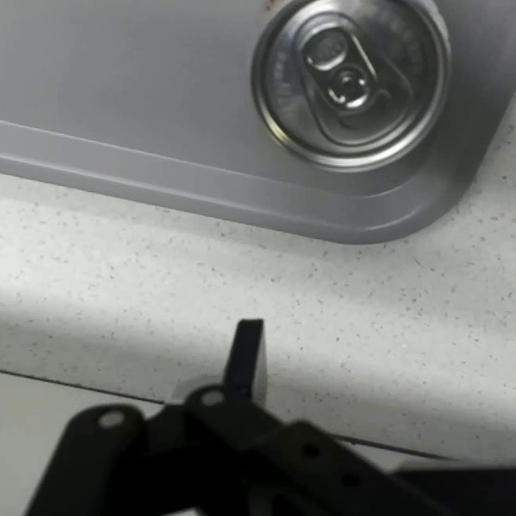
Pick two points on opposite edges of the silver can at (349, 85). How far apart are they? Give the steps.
Real size: about 8.9 cm
Opposite edges: (252, 85), (447, 85)
Size in pixels = 447 - 252 = 195 px
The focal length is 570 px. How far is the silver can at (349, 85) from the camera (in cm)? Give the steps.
Depth = focal length * real size / size in pixels = 570 * 8.9 / 195 = 26.0 cm
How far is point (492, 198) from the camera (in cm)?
29.7
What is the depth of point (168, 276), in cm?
34.4
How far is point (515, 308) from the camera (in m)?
0.344
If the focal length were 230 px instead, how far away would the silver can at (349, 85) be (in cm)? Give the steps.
Depth = focal length * real size / size in pixels = 230 * 8.9 / 195 = 10.5 cm
